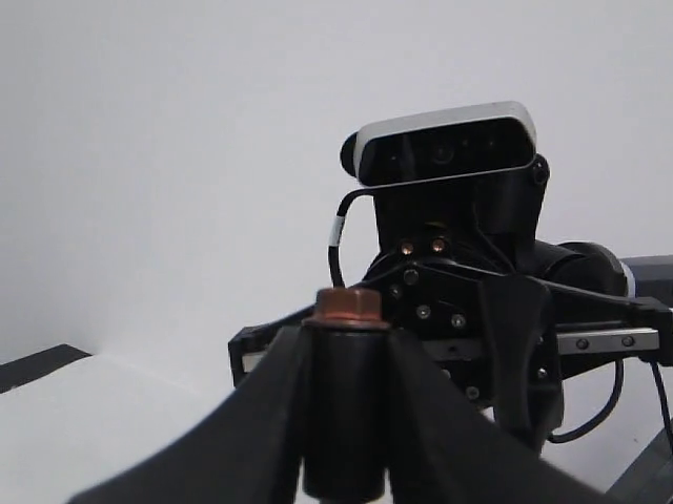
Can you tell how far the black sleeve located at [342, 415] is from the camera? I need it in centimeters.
10.2 centimeters

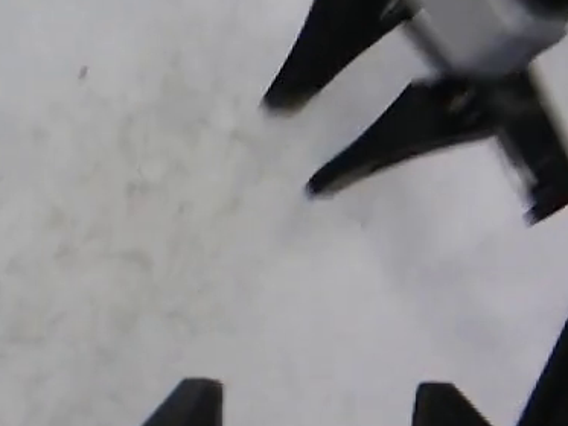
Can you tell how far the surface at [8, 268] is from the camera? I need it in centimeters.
42.1 centimeters

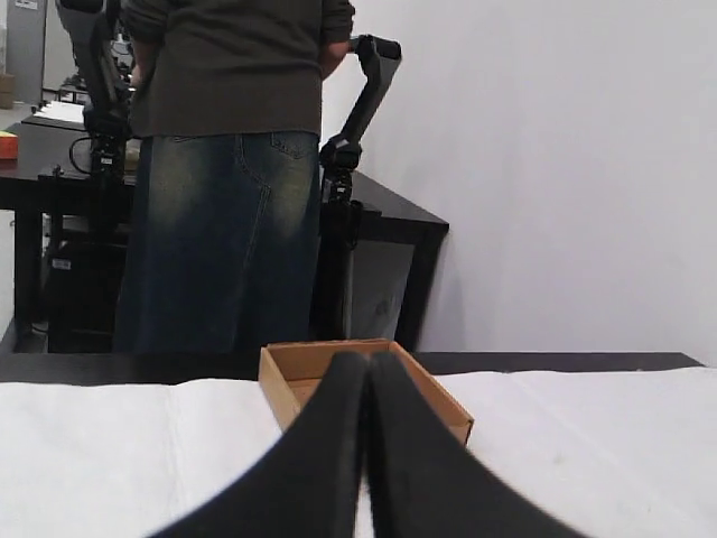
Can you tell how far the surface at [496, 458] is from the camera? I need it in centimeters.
49.1 centimeters

